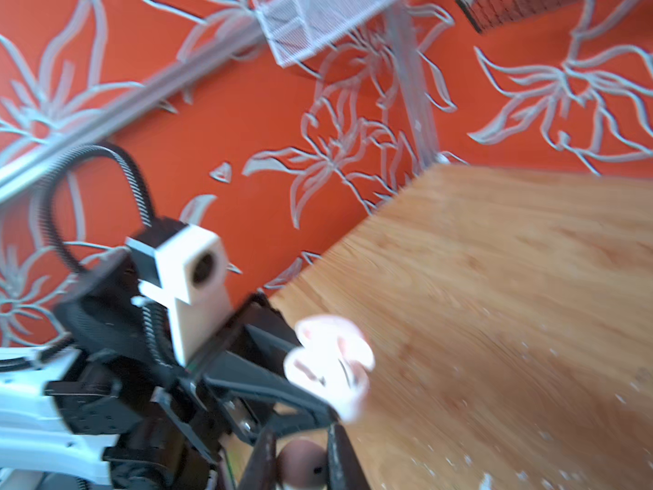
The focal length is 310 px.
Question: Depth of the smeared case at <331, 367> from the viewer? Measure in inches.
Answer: Its depth is about 6.5 in.

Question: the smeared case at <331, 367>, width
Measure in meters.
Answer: Roughly 0.046 m.

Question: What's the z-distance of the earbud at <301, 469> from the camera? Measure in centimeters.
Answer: Close to 8.8 cm.

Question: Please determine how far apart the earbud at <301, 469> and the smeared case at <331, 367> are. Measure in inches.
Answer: Roughly 3.1 in in a straight line.

